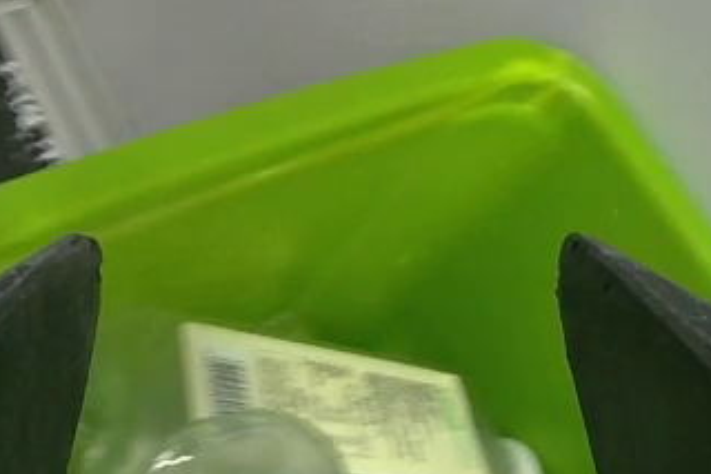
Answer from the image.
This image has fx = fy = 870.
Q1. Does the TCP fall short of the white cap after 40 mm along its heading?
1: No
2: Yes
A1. 2

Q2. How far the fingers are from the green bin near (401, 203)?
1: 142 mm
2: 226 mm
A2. 2

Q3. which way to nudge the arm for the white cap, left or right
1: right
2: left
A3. 1

